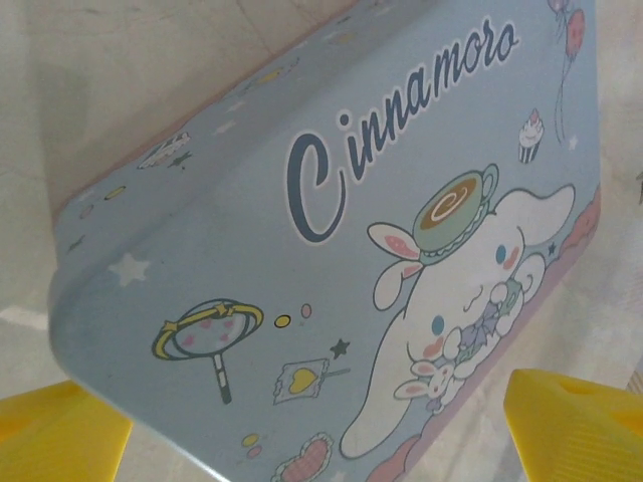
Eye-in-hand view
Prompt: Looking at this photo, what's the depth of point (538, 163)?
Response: That's 13 cm.

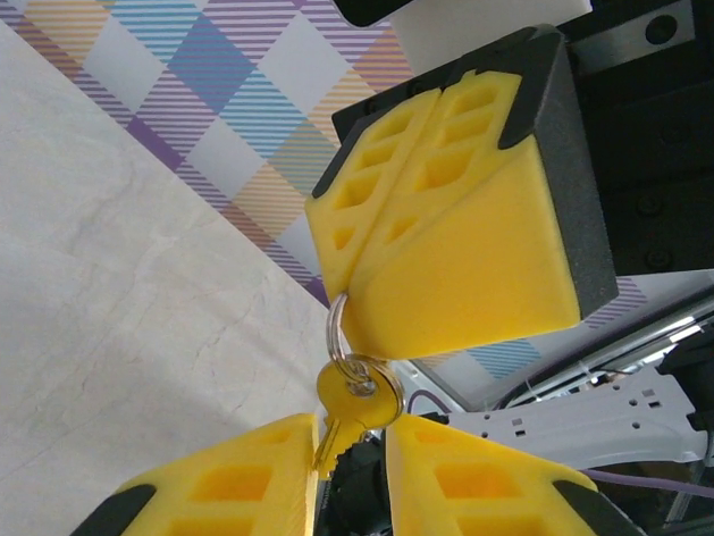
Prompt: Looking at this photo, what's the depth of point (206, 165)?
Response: That's 65 cm.

